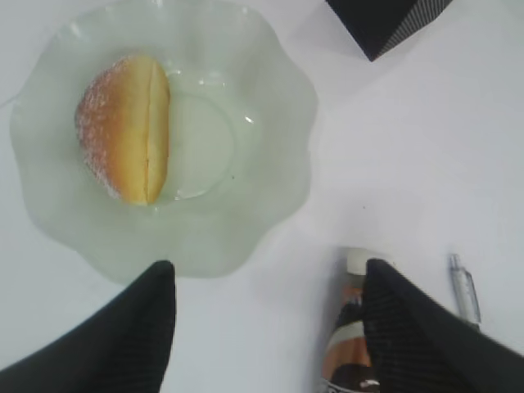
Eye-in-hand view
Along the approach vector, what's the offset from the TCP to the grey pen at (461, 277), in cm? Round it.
18
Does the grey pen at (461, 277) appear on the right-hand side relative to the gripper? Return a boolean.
true
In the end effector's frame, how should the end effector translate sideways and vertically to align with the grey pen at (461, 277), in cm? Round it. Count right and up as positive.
(16, -12)
